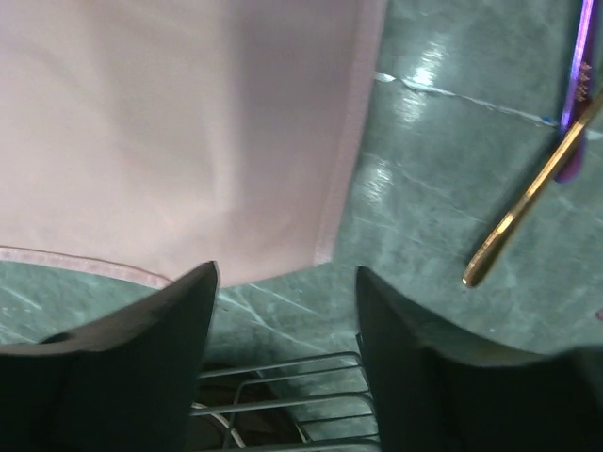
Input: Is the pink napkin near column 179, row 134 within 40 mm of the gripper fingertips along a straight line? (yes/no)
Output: no
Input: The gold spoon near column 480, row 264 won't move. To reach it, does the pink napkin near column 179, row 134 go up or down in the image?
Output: down
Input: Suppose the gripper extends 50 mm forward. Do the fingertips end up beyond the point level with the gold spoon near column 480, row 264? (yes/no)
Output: yes
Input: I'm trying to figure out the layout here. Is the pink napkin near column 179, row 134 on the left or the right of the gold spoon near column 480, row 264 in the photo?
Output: left
